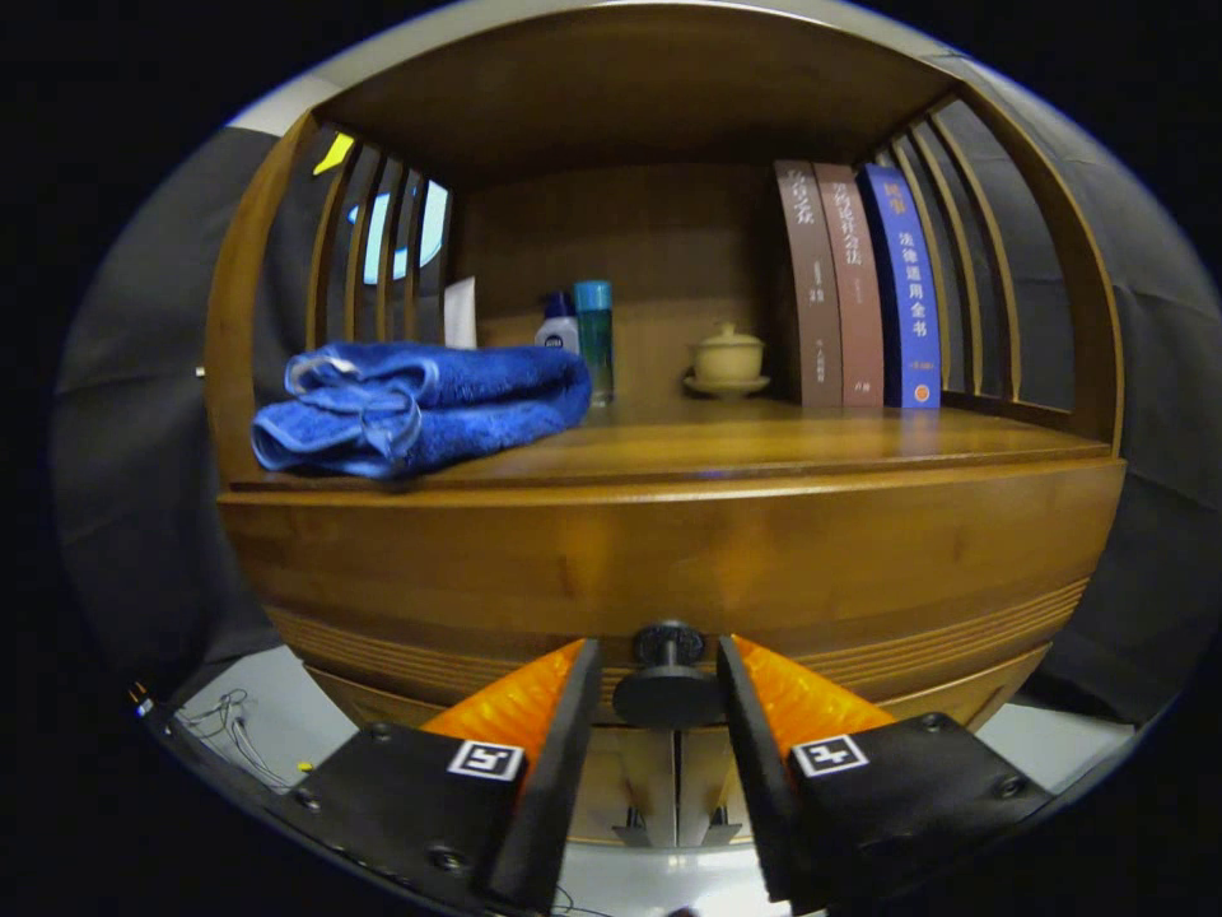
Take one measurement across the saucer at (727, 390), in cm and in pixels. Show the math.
Physical span: about 7.5 cm
Edges: (687, 386), (764, 388)
Span in pixels = sqrt((764 - 687)^2 + (388 - 386)^2) = 77 px
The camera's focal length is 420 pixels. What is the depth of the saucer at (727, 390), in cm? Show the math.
Distance = focal length * physical span / span in pixels = 420 * 7.5 / 77 = 40.9 cm
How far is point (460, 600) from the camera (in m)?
0.148
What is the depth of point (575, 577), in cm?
14.2
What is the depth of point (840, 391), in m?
0.314
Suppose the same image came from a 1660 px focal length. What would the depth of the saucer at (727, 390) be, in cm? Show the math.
Distance = focal length * physical span / span in pixels = 1660 * 7.5 / 77 = 161.7 cm
